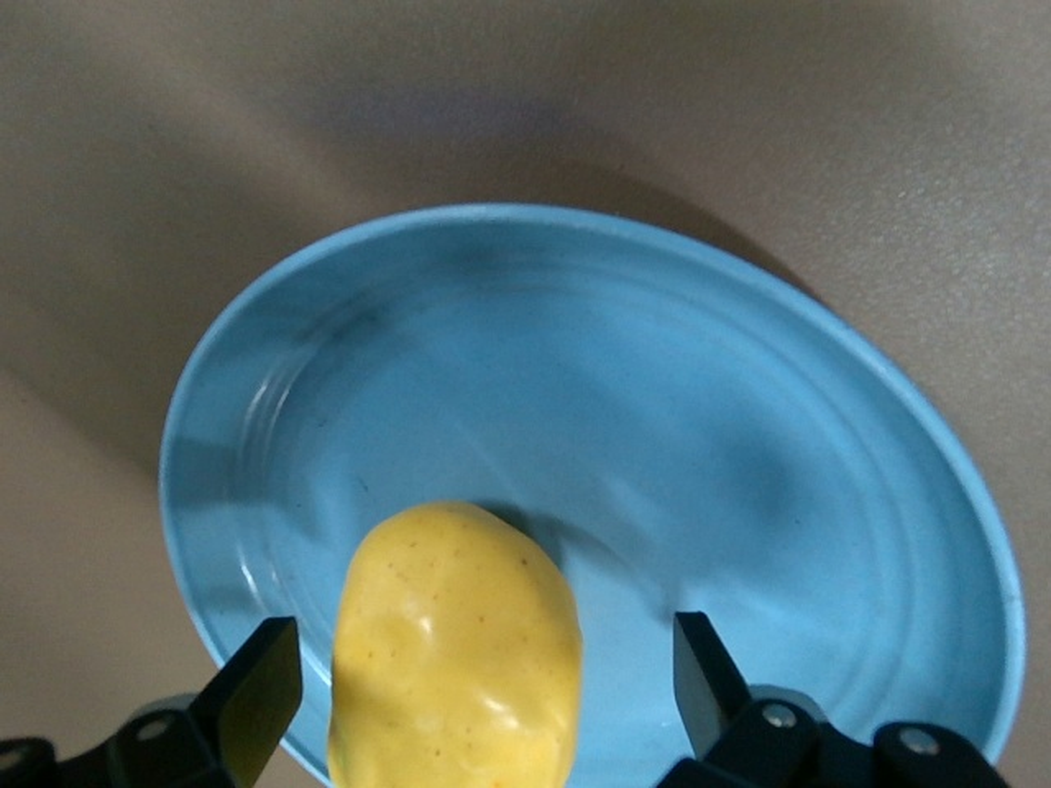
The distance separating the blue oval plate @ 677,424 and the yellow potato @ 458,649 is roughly 6 centimeters.
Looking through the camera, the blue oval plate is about 14 centimeters away.
